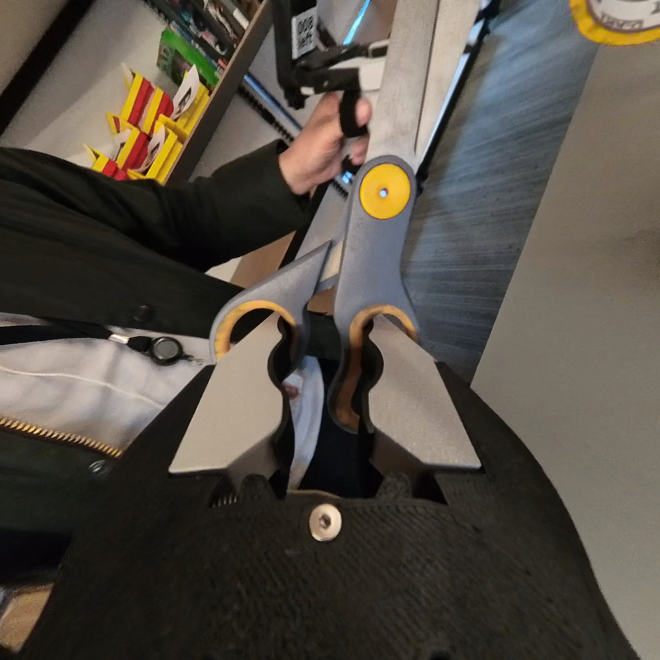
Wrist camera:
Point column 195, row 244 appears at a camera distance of 0.407m.
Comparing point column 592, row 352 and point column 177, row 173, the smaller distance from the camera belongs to point column 592, row 352.
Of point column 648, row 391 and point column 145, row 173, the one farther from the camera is point column 145, row 173.
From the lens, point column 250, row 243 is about 0.420m away.
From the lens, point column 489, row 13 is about 1.951m away.
